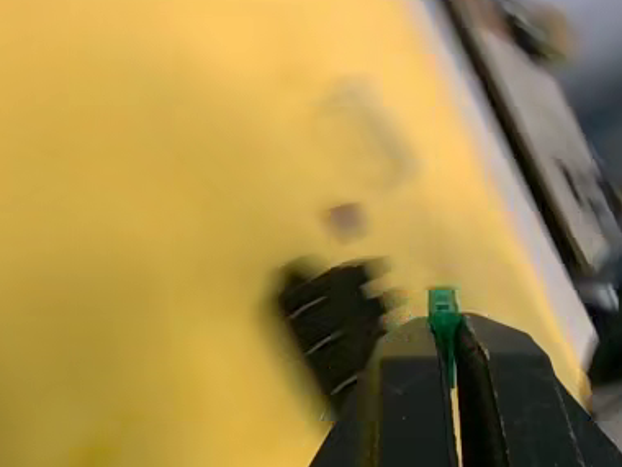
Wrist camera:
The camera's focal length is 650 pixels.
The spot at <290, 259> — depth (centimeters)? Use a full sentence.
The spot at <290, 259> is at a depth of 27.8 cm.
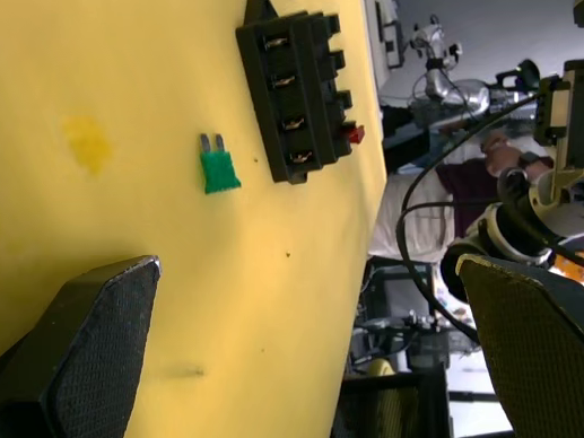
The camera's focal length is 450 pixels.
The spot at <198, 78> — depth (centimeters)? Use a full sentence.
The spot at <198, 78> is at a depth of 14.2 cm.
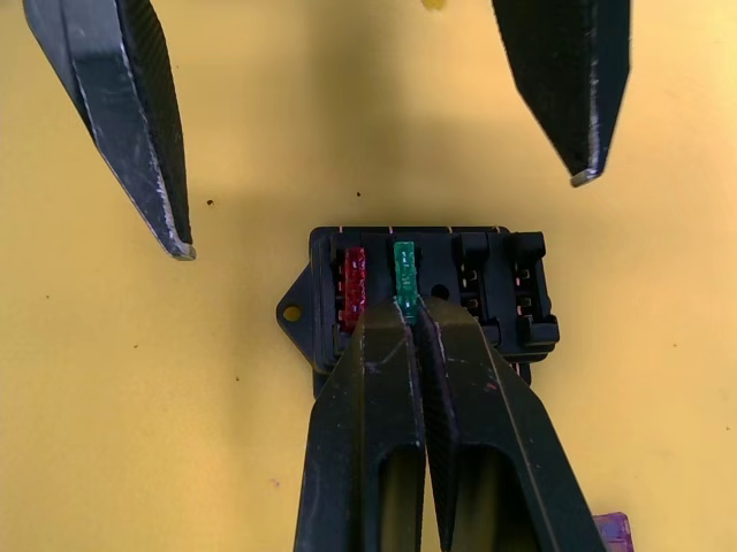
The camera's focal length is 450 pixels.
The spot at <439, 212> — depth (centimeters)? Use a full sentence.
The spot at <439, 212> is at a depth of 15.2 cm.
